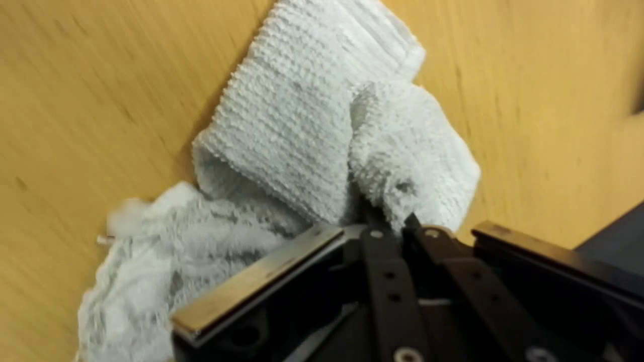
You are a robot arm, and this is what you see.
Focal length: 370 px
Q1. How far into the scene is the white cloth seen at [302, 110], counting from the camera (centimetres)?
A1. 15.7

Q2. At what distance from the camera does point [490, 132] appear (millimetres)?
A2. 262

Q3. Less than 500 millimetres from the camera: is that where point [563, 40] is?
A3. yes

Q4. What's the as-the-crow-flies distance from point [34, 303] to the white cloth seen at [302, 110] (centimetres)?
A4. 18.2

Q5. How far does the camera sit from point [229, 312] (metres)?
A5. 0.087

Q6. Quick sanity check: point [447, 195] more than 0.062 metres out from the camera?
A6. yes

